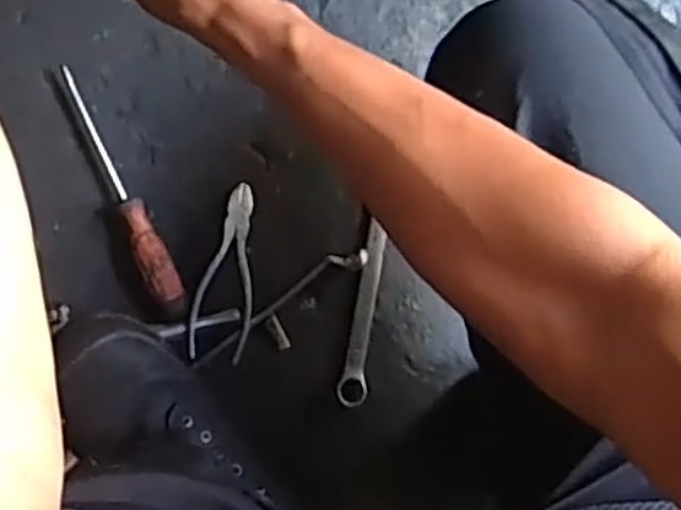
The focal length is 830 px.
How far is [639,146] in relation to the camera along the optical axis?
1.571 feet

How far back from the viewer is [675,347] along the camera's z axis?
0.308 meters

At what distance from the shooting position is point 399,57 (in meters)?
0.739

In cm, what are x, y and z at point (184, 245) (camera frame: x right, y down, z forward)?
(-13.6, -0.8, 71.7)

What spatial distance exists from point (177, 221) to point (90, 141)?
3.92 inches

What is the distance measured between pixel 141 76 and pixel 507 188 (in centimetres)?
43.1

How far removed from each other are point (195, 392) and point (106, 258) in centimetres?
15.0

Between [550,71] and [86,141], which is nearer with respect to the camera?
[550,71]

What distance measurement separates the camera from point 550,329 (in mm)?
369

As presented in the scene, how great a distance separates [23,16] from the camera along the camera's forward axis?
2.254 ft

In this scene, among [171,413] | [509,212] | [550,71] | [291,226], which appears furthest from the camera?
[291,226]

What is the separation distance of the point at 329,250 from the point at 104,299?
0.666 ft

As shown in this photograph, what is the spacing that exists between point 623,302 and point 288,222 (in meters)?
0.429

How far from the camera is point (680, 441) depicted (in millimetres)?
295

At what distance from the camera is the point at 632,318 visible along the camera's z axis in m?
0.327

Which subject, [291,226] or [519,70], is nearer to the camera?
[519,70]

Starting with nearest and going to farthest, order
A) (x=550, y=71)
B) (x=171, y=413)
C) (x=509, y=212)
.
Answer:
(x=509, y=212) < (x=550, y=71) < (x=171, y=413)

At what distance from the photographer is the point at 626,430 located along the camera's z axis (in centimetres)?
32.4

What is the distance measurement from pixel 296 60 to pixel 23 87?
1.171ft

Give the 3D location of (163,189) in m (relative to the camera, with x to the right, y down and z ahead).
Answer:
(-0.154, -0.057, 0.717)

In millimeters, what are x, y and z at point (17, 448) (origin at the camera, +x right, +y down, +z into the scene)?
(-100, 60, 252)

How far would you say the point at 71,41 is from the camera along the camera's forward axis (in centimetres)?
69.2
